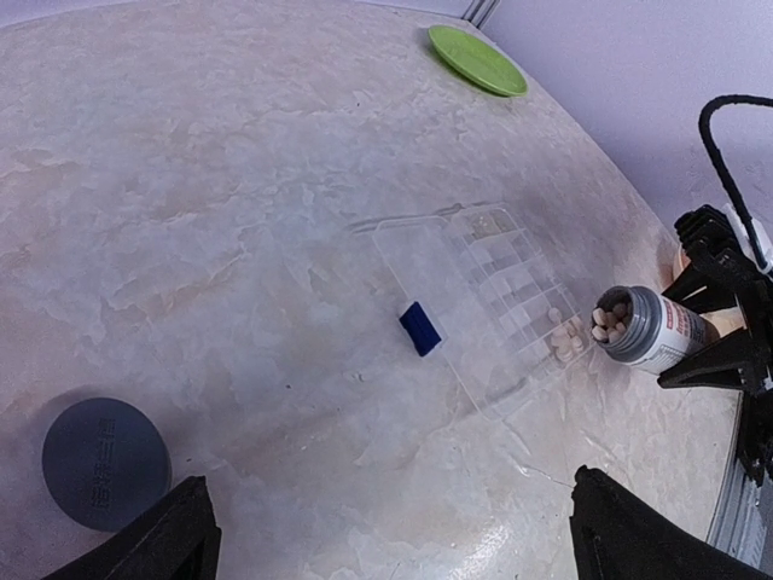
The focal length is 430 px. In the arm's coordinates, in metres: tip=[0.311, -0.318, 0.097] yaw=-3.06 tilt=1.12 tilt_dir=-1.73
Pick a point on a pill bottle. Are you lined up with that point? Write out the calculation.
Pill bottle: at (664, 332)
Where the gripper would land, going straight down: (302, 521)
Offset right in the picture ~ 0.195 m
Offset up in the picture ~ 0.092 m
Picture right, in the arm's axes = (cos(yaw), sin(yaw)) = (cos(-3.06), sin(-3.06)) = (-0.997, -0.082)
Picture up, in the arm's axes = (-sin(yaw), cos(yaw)) = (0.082, -0.997)
Move = offset right * picture right + offset up * picture up = 0.195 * (-0.997, -0.082) + 0.092 * (0.082, -0.997) = (-0.187, -0.108) m
New position = tip + move = (0.311, -0.318) + (-0.187, -0.108) = (0.124, -0.426) m
Length of the move = sqrt((-0.187)**2 + (-0.108)**2) = 0.216 m
Lined up (within 0.02 m)? 0.216 >= 0.02, so no
